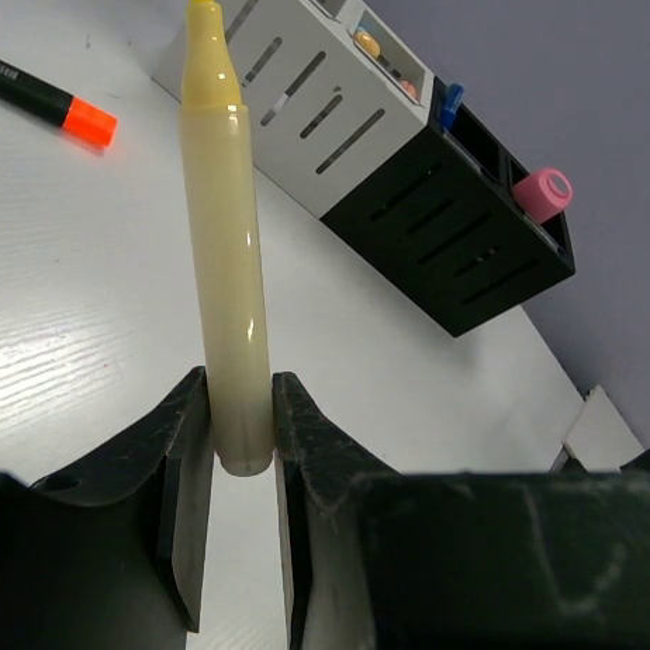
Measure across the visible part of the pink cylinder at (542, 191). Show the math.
Actual size ≈ 3.9 cm
Opposite edges: (532, 175), (556, 213)
Size in the image = √((556 - 532)² + (213 - 175)²) = 45 px
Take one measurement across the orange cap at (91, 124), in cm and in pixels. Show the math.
Actual size ≈ 3.1 cm
Opposite edges: (68, 113), (113, 135)
Size in the image = √((113 - 68)² + (135 - 113)²) = 50 px
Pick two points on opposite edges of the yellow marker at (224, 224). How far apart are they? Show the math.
Actual size ≈ 1.4 cm
Opposite edges: (191, 228), (257, 222)
Size in the image = √((257 - 191)² + (228 - 222)²) = 66 px
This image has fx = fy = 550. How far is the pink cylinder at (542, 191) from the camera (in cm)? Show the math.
Distance from the camera = focal length × actual size / size in the image = 550 × 3.9 / 45 = 47.7 cm
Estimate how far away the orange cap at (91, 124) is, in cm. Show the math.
Distance from the camera = focal length × actual size / size in the image = 550 × 3.1 / 50 = 34.1 cm
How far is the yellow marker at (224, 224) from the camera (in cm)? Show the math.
Distance from the camera = focal length × actual size / size in the image = 550 × 1.4 / 66 = 11.7 cm
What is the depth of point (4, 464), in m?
0.246
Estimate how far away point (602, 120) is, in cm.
65.4
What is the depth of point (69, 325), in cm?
29.9
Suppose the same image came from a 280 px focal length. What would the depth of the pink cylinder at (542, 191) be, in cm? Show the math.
Distance from the camera = focal length × actual size / size in the image = 280 × 3.9 / 45 = 24.3 cm
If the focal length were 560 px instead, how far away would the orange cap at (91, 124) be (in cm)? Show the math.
Distance from the camera = focal length × actual size / size in the image = 560 × 3.1 / 50 = 34.7 cm
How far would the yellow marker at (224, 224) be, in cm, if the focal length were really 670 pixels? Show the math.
Distance from the camera = focal length × actual size / size in the image = 670 × 1.4 / 66 = 14.2 cm
